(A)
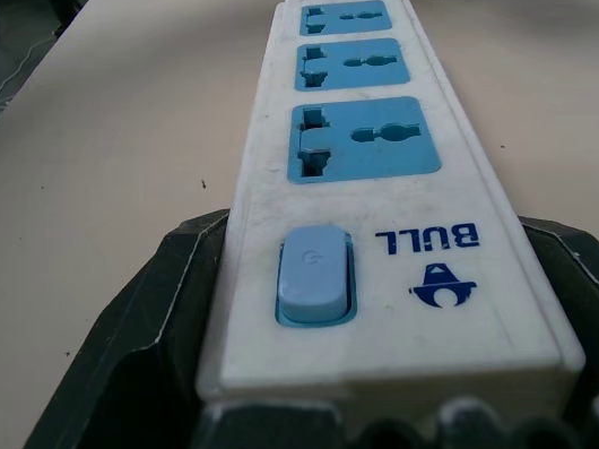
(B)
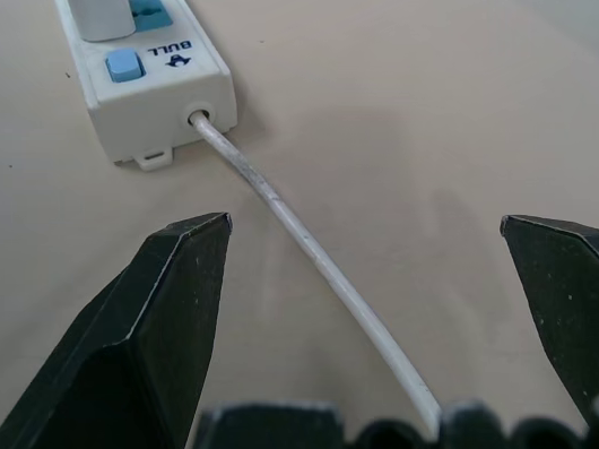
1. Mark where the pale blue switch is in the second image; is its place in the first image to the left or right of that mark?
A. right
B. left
A
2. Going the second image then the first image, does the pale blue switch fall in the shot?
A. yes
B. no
A
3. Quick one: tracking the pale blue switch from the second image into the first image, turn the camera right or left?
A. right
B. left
A
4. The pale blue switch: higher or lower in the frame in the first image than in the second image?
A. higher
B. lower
B
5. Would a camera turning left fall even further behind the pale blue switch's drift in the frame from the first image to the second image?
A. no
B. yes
A
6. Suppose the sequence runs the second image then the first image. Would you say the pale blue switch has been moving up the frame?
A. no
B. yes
A
